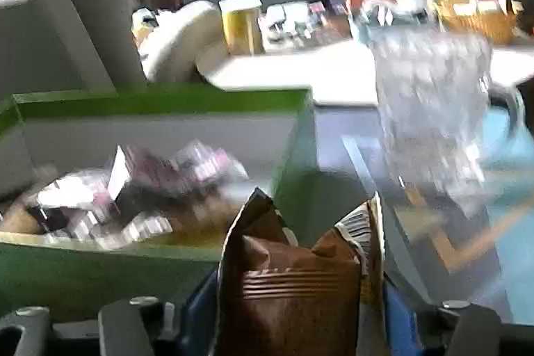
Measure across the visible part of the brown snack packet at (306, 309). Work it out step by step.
Physical size ≈ 3.5 cm
Endpoints: (219, 293), (359, 319)
Size in pixels = √((359 - 219)² + (319 - 293)²) = 142 px
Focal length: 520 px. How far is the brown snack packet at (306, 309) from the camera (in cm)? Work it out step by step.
Depth = focal length · physical size / size in pixels = 520 · 3.5 / 142 = 12.8 cm
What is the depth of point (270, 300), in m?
0.122
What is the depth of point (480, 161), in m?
0.395
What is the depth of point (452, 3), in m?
1.110
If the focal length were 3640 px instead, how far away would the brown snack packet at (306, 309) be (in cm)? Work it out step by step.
Depth = focal length · physical size / size in pixels = 3640 · 3.5 / 142 = 89.7 cm
